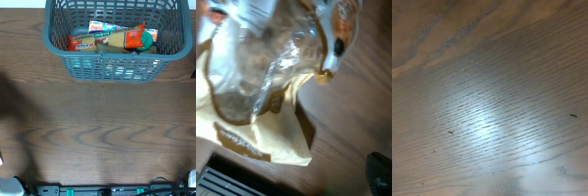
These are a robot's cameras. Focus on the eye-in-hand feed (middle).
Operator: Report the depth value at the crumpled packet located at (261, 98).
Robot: 14.3 cm
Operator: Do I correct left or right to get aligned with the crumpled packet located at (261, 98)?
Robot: left
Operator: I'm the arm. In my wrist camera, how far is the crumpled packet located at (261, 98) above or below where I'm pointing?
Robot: 0.9 cm up
